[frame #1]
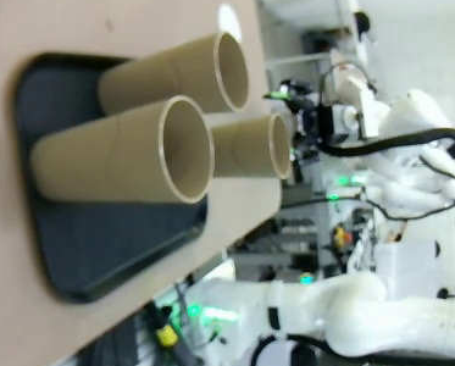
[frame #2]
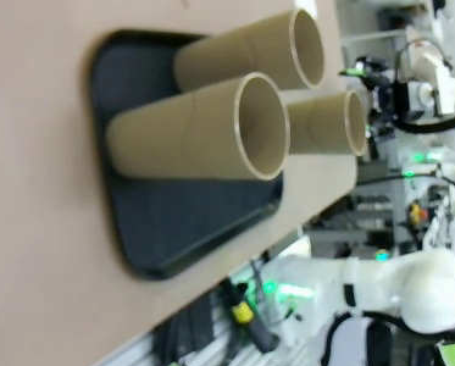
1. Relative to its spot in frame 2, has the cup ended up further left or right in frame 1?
left
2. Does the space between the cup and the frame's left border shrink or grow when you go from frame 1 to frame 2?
grow
